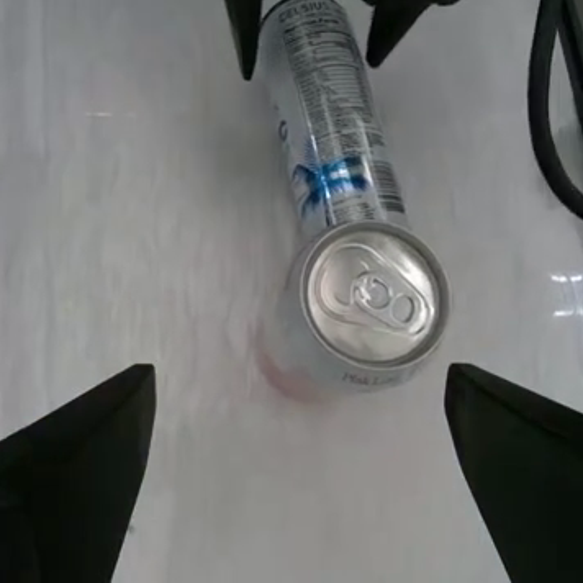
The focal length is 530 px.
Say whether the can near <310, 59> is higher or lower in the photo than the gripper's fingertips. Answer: higher
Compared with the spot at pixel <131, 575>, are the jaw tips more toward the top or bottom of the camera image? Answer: top
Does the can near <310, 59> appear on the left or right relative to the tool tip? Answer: right
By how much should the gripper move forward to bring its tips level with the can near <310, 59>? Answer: approx. 0.215 metres
